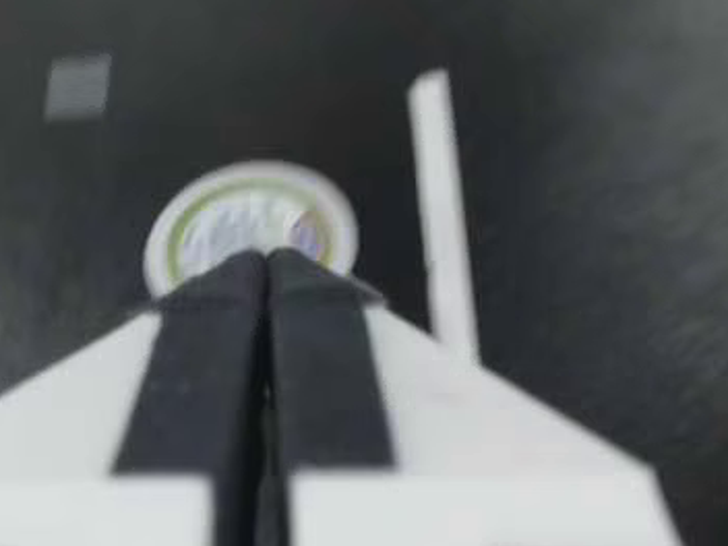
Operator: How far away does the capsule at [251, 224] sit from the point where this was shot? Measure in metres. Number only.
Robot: 0.360
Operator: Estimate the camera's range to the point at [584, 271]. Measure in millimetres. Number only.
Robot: 349
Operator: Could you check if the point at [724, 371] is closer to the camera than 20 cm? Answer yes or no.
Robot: No.
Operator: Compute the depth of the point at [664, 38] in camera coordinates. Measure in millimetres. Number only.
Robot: 395
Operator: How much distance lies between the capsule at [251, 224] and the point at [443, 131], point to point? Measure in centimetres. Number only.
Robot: 6.3
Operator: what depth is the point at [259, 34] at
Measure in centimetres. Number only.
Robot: 40.9
